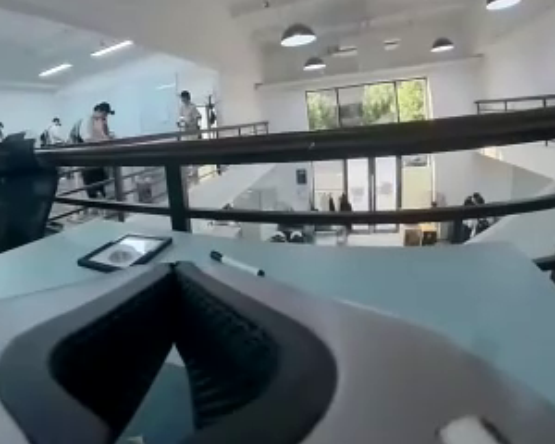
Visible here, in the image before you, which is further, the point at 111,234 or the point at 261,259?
the point at 111,234

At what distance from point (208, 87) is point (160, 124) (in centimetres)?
119.6

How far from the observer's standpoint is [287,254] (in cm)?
67.4

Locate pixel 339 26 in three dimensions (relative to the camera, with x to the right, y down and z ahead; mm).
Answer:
(1552, -3826, 5014)

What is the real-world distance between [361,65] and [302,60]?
1.312 metres

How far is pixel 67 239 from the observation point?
2.233 feet

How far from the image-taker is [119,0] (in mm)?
1949

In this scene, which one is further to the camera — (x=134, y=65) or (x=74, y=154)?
(x=134, y=65)

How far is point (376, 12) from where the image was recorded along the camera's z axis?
4.653m

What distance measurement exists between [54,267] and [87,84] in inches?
230.44

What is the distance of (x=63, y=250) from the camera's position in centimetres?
61.3

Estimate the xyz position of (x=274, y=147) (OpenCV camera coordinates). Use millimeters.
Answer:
(-2, -194, 735)

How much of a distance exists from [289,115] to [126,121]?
3.651 metres

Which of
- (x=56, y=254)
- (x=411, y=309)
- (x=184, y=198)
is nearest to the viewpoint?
(x=411, y=309)

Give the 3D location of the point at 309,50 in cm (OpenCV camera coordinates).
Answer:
(92.7, -363.0, 553.9)

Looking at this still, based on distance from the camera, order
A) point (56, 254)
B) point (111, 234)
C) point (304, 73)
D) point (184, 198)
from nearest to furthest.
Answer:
1. point (56, 254)
2. point (111, 234)
3. point (184, 198)
4. point (304, 73)

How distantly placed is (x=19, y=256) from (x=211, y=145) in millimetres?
622

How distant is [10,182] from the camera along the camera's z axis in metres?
0.844

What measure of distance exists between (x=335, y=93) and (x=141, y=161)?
6.007 metres

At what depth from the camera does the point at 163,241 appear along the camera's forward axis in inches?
27.83

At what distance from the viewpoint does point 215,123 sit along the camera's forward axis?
15.957ft

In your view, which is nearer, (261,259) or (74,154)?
(261,259)

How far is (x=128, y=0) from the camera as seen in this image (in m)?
2.082
